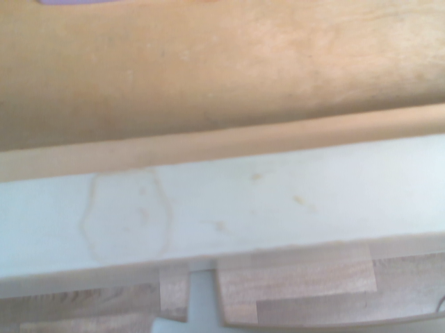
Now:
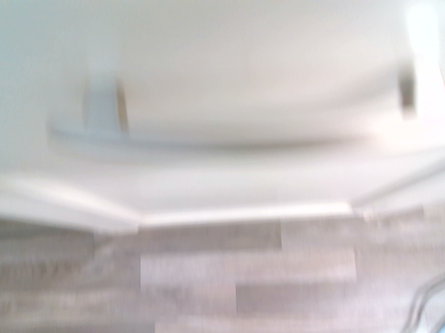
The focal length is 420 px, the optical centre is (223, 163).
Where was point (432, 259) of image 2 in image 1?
out of view
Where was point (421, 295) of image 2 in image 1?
out of view
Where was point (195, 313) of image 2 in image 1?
out of view
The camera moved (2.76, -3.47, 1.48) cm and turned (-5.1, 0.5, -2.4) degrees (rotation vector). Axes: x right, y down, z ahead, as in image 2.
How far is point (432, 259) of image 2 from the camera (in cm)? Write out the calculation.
Match in image 1: out of view, so can't triangulate
Depth by eye ≈ 73.0 cm
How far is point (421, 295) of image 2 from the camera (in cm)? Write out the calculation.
Match in image 1: out of view, so can't triangulate
Depth by eye ≈ 72.3 cm
